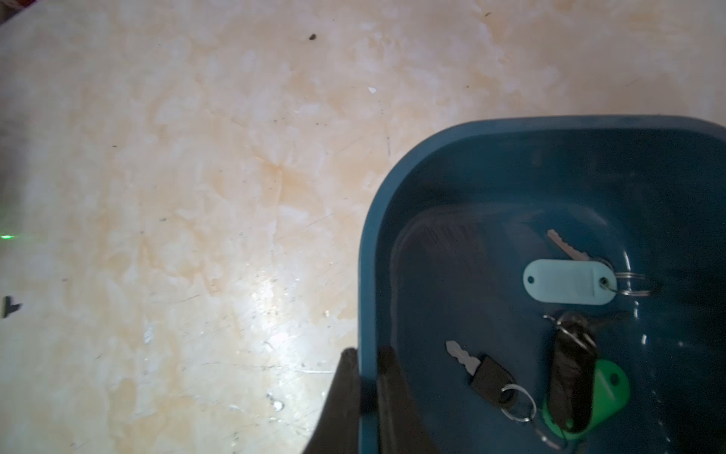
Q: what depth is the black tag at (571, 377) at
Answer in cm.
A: Somewhere near 13.3 cm.
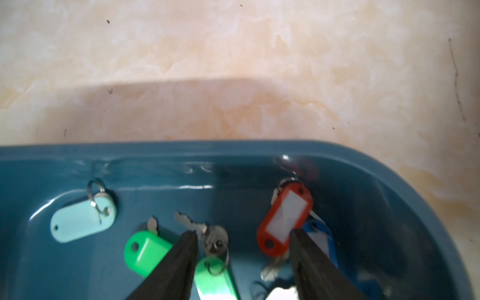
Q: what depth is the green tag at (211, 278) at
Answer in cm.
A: Somewhere near 10.8 cm.
